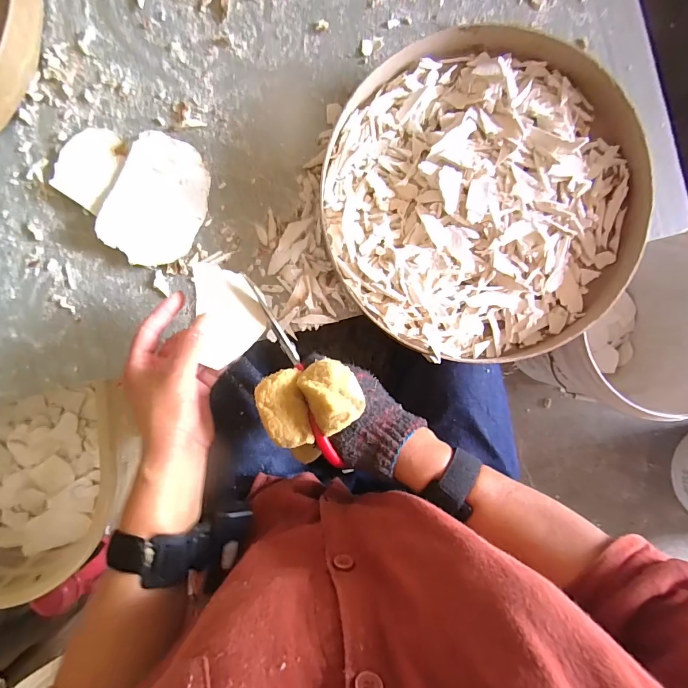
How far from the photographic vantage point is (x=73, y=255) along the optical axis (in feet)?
1.339

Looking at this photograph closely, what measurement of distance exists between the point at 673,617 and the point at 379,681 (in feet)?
0.574

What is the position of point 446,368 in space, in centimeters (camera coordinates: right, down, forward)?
(11.2, 2.7, 42.8)

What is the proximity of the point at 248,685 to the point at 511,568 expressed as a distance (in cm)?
13.8

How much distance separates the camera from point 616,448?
0.885 m

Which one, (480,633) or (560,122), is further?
(560,122)

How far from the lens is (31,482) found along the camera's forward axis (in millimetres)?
801

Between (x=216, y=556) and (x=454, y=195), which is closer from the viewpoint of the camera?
(x=216, y=556)

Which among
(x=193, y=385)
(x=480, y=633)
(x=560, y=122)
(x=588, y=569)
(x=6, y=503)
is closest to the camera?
(x=480, y=633)

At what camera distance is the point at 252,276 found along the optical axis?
0.406m

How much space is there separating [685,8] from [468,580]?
1292 mm

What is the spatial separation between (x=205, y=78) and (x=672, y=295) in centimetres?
81.5

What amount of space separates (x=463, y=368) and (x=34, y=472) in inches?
34.76

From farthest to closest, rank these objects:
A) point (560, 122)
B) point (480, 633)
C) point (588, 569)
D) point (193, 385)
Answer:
point (560, 122) → point (193, 385) → point (588, 569) → point (480, 633)

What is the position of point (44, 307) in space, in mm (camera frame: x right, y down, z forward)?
(-313, -38, 408)

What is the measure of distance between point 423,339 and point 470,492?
0.147 m

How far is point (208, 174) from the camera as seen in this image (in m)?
0.397

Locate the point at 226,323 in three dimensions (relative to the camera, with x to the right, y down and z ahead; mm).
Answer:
(-104, -19, 345)

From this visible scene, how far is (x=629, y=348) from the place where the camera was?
0.812 meters

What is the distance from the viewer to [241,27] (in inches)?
15.82

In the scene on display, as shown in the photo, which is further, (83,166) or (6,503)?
(6,503)

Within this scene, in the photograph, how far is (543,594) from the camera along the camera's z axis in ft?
0.611

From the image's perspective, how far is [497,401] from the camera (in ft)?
1.426
